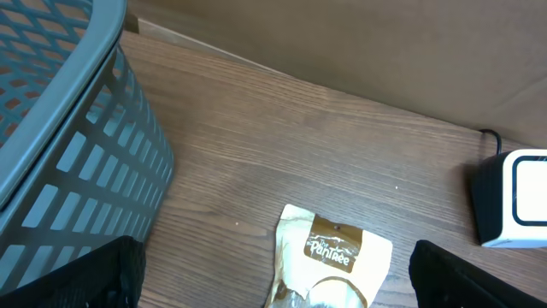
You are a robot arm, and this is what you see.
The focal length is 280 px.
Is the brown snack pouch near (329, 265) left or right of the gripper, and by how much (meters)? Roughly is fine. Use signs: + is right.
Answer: 0.07
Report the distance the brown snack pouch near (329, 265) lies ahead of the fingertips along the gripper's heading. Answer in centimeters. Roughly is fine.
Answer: 18
